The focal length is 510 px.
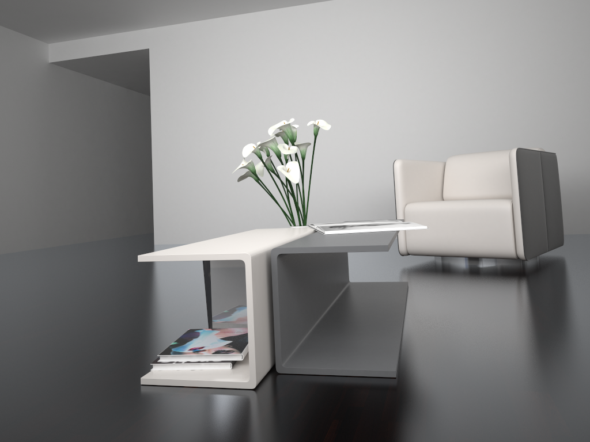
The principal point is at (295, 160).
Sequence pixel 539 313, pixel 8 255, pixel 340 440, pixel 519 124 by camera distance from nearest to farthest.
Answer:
pixel 340 440 → pixel 539 313 → pixel 519 124 → pixel 8 255

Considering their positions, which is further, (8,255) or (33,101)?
(33,101)

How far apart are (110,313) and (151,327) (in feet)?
1.20

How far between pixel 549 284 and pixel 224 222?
3.74 meters

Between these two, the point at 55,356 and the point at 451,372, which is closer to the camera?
the point at 451,372

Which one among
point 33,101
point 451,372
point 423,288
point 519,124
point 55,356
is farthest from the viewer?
point 33,101

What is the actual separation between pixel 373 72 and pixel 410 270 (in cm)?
274

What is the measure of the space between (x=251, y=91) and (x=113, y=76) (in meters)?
2.63

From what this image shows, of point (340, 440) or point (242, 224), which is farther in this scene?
point (242, 224)

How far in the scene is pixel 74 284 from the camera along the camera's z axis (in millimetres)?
2969

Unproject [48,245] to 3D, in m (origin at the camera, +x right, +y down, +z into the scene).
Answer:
(-2.95, 1.02, 6.07)

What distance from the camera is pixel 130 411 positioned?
1086 millimetres

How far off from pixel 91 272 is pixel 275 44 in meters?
3.07

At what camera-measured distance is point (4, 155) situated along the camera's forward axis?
5537 millimetres

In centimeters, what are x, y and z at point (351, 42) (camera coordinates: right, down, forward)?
(59, -121, 524)

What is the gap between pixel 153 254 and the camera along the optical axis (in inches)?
50.1

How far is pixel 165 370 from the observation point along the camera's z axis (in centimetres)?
129

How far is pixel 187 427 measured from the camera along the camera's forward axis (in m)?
1.00

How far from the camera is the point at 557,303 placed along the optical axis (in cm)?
191

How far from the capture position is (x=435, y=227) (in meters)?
3.01

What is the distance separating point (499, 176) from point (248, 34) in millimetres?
3250

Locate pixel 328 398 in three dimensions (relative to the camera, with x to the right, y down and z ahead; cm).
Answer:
(7, 52, 111)

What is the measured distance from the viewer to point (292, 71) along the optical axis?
17.7 feet
